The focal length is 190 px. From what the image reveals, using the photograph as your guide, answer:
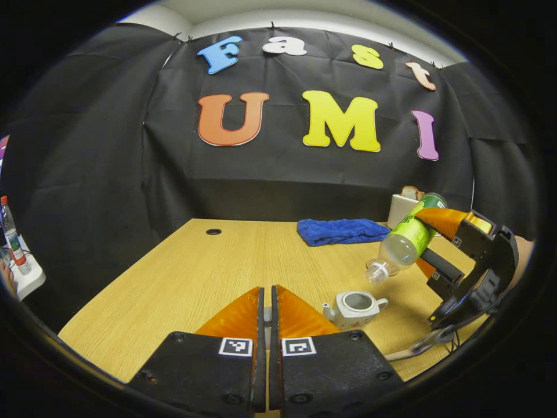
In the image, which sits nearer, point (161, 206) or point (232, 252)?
point (232, 252)

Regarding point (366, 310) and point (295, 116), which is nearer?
point (366, 310)

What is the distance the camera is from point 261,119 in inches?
26.71

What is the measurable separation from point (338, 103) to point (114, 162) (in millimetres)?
971

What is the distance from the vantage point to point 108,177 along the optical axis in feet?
1.580

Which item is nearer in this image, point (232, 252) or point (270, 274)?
point (270, 274)

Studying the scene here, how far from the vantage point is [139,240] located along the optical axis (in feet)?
2.130

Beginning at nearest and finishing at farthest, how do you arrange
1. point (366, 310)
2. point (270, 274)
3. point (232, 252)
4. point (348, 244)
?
point (366, 310) → point (270, 274) → point (232, 252) → point (348, 244)

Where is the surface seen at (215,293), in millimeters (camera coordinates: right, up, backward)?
(-110, -171, -285)

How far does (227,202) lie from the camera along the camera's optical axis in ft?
2.407

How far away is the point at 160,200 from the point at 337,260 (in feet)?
2.519

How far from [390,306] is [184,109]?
1028mm

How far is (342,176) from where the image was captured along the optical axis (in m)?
0.711

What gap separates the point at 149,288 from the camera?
0.825 ft

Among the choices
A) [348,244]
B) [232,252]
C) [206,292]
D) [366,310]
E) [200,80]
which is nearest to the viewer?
[366,310]

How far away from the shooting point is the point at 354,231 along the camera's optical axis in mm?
565

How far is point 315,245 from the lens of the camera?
52.8 cm

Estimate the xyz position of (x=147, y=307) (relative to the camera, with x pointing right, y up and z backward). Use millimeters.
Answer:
(-209, -181, -202)

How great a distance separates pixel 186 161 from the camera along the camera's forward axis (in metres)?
0.691

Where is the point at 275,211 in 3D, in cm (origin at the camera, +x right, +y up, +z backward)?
(-1.2, -0.9, -74.2)

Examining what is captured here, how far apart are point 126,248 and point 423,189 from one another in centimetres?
140.0

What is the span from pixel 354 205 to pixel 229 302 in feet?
2.124

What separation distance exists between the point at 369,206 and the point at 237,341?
79.2 centimetres
